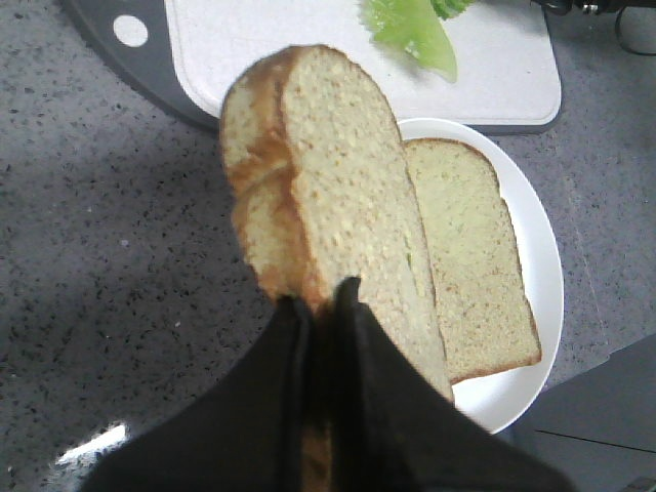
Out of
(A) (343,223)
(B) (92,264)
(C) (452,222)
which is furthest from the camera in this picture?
(C) (452,222)

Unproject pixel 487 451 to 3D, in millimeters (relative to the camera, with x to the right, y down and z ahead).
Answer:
(20, 29, 64)

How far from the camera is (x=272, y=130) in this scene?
0.12 meters

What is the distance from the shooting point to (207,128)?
252mm

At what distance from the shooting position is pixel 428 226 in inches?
11.40

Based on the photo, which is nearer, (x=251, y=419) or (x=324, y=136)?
(x=251, y=419)

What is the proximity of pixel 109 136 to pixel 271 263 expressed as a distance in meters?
0.15

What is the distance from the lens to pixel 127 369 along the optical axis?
0.708 ft

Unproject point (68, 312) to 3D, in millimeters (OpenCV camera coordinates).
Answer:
(-107, 37, 209)

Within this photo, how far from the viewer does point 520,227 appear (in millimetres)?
343

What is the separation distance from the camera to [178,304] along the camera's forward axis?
0.23 metres

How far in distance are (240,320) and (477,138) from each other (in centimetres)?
18.8

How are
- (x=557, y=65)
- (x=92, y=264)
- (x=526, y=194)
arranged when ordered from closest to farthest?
(x=92, y=264) < (x=526, y=194) < (x=557, y=65)

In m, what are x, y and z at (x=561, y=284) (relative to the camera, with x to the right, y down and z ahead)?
(0.153, 0.040, 0.334)

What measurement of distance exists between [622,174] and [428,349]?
0.36 m

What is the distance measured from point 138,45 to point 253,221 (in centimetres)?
15.8

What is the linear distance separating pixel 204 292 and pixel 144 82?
0.10 metres

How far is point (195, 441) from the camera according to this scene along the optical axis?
0.06m

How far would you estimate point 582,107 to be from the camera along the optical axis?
0.43m

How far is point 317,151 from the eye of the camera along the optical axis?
0.423 feet

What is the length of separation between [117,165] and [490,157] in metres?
0.23

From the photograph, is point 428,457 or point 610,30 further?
point 610,30

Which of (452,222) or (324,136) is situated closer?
(324,136)
